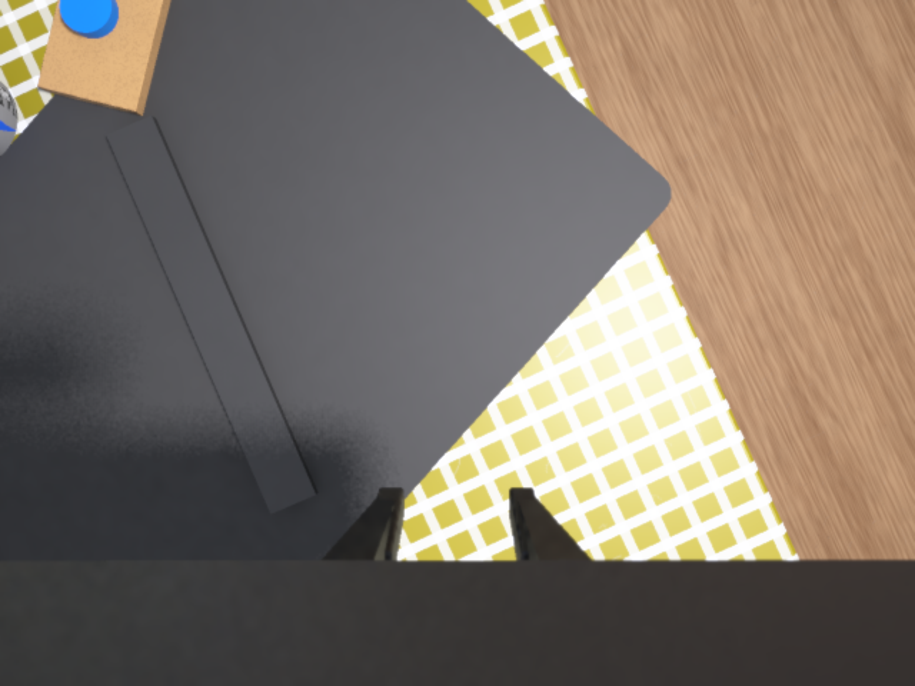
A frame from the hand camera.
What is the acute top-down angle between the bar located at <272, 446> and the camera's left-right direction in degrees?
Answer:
67°
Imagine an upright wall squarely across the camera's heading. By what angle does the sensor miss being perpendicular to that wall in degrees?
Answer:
1°
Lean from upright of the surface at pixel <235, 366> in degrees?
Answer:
90°
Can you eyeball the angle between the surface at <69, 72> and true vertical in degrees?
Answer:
90°
